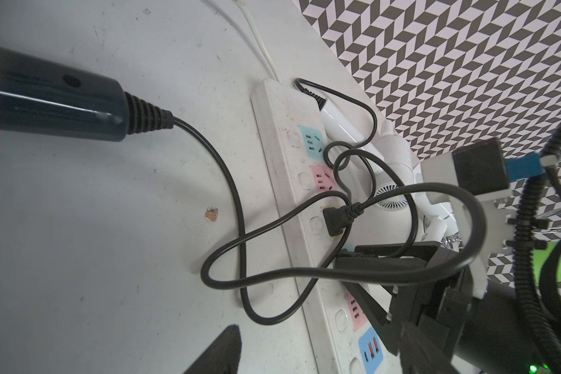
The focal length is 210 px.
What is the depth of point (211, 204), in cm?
17.7
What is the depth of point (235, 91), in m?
0.23
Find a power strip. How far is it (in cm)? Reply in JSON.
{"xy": [292, 132], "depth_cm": 23.2}
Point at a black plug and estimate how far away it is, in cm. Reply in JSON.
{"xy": [339, 217], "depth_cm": 21.5}
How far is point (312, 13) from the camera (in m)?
0.39
